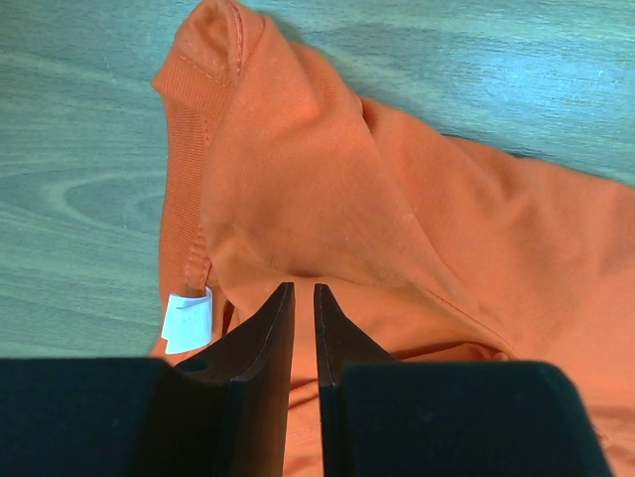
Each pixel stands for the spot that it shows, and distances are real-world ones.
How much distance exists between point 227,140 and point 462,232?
9.5cm

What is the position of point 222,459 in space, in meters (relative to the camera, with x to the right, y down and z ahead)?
(-0.015, 0.033, 0.058)

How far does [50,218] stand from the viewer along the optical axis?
17.8 cm

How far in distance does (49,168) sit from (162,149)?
0.174 ft

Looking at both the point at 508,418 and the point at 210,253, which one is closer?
the point at 508,418

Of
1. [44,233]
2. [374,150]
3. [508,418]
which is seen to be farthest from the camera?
[44,233]

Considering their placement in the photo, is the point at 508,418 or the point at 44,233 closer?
the point at 508,418

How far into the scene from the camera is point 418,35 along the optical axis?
0.137 m

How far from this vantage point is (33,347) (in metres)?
0.213

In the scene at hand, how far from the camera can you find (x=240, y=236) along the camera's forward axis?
0.144 meters

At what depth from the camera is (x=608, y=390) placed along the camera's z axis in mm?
181

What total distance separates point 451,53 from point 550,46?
0.034m

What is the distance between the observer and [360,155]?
0.129m

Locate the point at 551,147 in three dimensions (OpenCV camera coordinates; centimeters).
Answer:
(9.1, -3.7, 15.1)

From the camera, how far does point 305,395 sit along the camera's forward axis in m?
0.188

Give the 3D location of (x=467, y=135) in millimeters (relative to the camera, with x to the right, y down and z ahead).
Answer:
(58, -42, 151)

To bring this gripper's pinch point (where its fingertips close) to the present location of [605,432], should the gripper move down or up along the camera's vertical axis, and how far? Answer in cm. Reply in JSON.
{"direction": "down", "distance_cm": 7.6}

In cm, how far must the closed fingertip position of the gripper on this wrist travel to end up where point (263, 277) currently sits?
1.8

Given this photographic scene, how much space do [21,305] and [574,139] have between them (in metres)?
0.270

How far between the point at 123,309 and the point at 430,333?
0.153 metres

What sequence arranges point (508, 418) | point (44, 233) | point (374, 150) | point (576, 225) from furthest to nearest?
point (44, 233)
point (576, 225)
point (374, 150)
point (508, 418)

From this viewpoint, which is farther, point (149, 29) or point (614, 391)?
point (614, 391)

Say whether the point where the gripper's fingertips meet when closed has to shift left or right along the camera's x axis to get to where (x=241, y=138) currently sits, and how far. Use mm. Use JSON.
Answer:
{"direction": "left", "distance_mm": 19}

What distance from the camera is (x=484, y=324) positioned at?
0.517ft

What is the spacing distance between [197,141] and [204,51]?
0.037 meters

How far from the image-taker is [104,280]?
0.191 m

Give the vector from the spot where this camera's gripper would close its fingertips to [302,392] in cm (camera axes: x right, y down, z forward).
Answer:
(-0.2, 5.3, 3.8)
